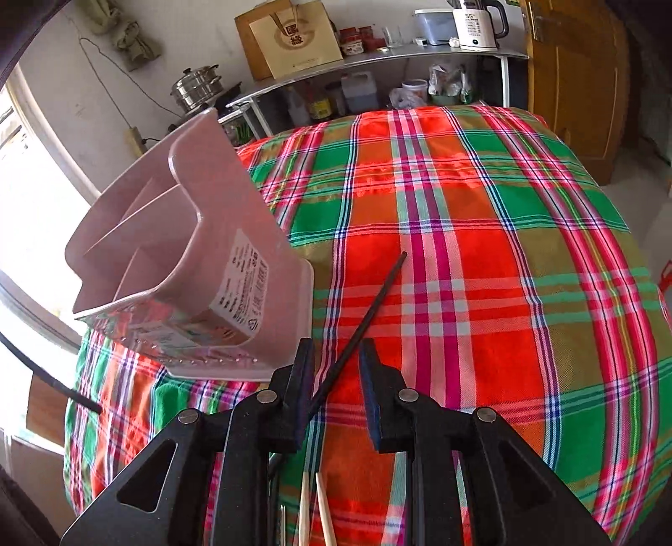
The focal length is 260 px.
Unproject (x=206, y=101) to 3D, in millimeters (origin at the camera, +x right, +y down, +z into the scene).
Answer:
(-580, -818, 854)

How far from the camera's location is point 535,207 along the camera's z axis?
163mm

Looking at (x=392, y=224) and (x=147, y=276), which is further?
(x=392, y=224)

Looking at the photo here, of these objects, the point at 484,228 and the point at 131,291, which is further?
the point at 484,228

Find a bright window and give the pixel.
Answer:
(30, 202)

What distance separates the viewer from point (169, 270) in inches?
5.37

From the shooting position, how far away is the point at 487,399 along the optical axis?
0.11m

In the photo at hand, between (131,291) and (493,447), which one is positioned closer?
(493,447)

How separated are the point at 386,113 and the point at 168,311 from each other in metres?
0.40

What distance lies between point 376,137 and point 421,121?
2.86 inches

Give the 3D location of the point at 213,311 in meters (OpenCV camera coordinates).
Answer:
(-0.050, 0.012, 0.098)

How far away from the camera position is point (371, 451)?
117 mm

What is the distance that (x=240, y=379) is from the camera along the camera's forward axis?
16.4 cm

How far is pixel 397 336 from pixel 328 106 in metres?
1.30

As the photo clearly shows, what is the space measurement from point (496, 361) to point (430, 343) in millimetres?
41

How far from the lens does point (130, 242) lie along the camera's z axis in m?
0.12

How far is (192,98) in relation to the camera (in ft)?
2.81

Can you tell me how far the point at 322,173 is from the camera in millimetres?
275
